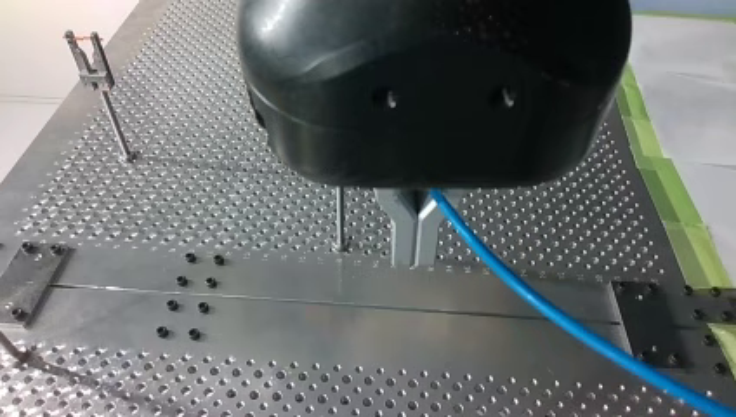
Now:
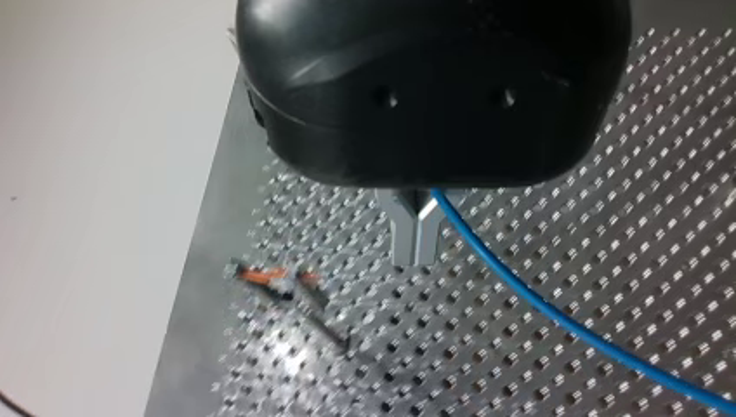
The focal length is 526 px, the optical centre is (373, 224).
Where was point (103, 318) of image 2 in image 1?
out of view
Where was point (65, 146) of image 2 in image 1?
out of view
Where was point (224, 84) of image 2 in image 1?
out of view
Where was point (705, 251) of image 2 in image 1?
out of view
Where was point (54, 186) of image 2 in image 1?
out of view
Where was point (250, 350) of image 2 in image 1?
out of view
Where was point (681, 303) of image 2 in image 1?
out of view
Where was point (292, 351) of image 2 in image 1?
out of view
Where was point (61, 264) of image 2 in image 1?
out of view
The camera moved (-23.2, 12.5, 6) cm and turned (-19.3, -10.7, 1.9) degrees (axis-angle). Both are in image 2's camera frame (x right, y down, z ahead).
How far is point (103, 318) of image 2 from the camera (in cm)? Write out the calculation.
Match in image 1: out of view, so can't triangulate
Depth by eye ≈ 42.0 cm
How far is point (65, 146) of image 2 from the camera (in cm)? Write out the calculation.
Match in image 1: out of view, so can't triangulate
Depth by eye ≈ 50.1 cm
